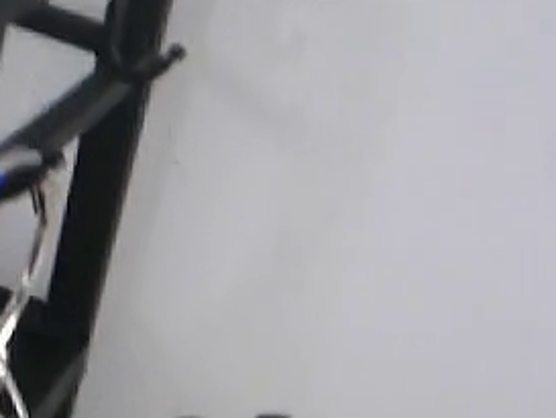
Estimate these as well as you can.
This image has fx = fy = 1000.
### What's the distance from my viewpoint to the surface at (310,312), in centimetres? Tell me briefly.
The surface at (310,312) appears at a camera distance of 43.3 cm.

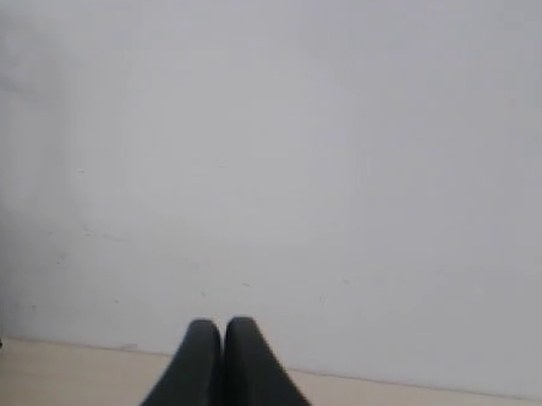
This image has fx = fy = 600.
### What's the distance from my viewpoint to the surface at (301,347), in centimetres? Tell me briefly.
The surface at (301,347) appears at a camera distance of 67.3 cm.

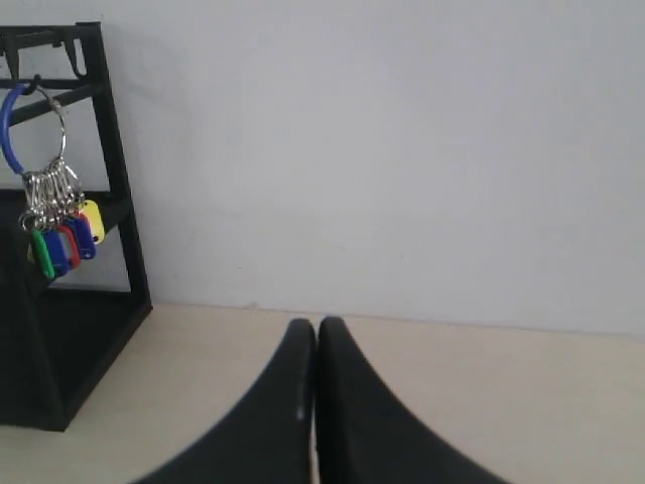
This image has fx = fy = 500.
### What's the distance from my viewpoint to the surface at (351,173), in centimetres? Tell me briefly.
The surface at (351,173) appears at a camera distance of 60.7 cm.

